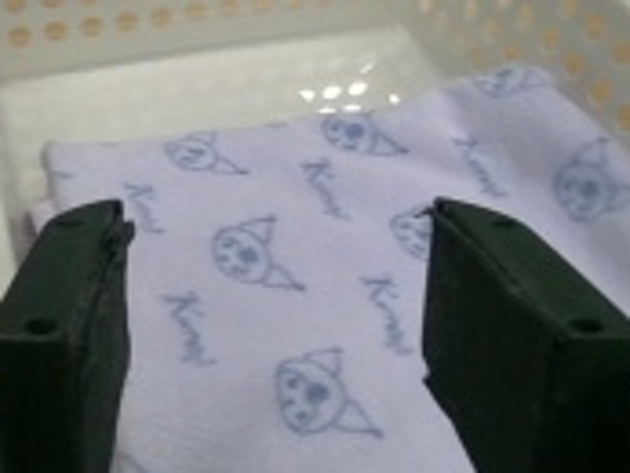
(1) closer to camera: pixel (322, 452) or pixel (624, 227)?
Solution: Pixel (322, 452).
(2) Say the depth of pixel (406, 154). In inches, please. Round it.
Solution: ~11 inches.
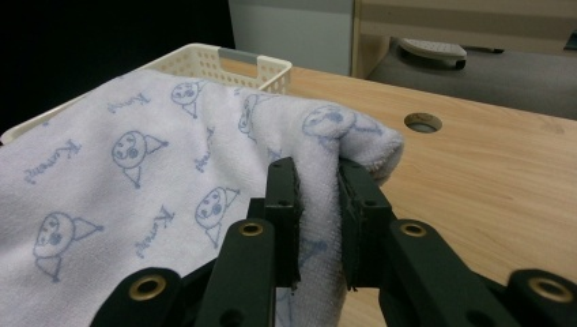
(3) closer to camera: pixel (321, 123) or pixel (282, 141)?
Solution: Pixel (321, 123).
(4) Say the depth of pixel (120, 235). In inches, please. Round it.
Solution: ~5 inches.
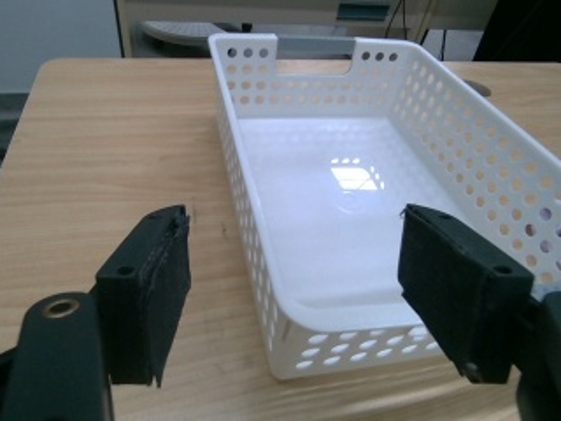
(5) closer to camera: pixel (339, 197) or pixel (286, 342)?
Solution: Pixel (286, 342).
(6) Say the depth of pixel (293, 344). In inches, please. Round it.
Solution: ~7 inches.
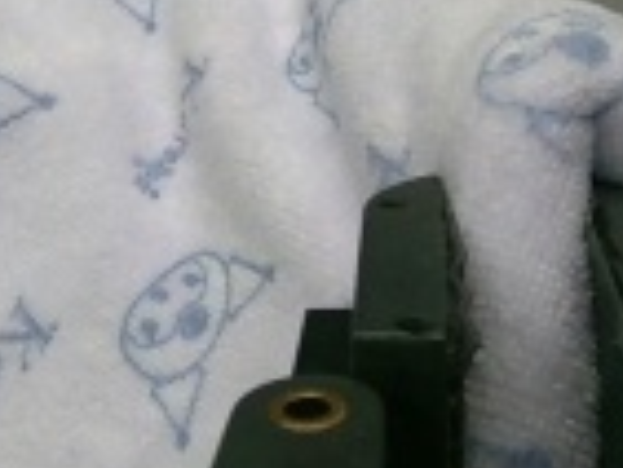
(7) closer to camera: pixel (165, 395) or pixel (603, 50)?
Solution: Pixel (603, 50).
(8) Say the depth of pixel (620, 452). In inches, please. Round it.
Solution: ~3 inches.
